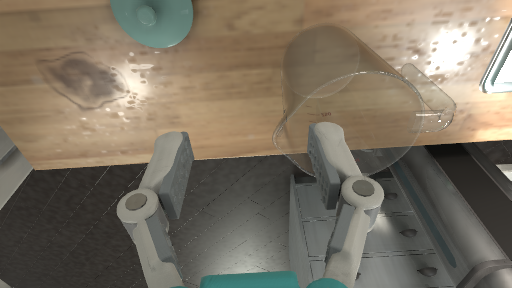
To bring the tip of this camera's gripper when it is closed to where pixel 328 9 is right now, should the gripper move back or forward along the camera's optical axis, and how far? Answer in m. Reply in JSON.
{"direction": "forward", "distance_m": 0.202}

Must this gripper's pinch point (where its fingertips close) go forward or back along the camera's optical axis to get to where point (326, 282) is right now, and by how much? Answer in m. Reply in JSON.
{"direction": "back", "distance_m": 0.051}

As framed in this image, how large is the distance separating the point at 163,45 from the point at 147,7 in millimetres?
54

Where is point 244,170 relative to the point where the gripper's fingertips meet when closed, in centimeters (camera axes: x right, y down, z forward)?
(-6.8, 16.0, 165.0)

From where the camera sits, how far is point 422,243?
1.404 m

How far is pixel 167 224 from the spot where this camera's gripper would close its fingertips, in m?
0.043

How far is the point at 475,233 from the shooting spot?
2.592ft

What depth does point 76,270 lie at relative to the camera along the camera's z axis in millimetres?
2491

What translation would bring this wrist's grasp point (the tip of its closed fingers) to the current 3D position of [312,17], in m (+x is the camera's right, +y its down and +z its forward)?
(0.067, -0.147, 0.207)

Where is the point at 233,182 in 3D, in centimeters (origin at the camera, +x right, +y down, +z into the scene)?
(-14.4, 24.6, 183.7)

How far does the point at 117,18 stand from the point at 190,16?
0.079 m

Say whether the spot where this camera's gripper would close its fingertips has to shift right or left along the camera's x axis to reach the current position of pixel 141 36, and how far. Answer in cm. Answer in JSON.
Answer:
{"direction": "left", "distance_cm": 12.5}

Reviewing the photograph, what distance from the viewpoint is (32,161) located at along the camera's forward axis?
454mm

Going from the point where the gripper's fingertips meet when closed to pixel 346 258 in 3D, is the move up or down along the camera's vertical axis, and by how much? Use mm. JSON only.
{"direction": "down", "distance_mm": 27}

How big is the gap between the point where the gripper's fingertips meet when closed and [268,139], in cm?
32.2

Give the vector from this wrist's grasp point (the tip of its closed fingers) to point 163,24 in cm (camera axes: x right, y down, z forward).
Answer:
(-9.6, -13.1, 18.7)

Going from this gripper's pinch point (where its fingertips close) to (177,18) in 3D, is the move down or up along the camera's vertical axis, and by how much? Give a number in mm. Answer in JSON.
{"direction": "up", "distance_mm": 137}

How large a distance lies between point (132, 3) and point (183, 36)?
5.9cm

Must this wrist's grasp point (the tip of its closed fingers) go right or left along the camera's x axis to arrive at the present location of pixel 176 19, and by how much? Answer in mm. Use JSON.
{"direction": "left", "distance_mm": 82}

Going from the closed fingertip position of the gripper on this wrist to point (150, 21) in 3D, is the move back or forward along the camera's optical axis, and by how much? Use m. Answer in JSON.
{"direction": "forward", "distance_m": 0.166}
